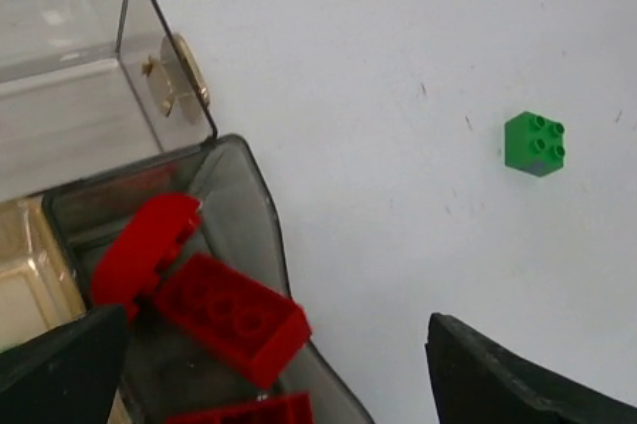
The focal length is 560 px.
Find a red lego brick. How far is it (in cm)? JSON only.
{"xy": [246, 322], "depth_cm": 22.3}
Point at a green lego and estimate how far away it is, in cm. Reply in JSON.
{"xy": [532, 145], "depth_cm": 34.7}
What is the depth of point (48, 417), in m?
0.107
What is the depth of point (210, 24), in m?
0.300
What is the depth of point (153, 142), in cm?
27.3
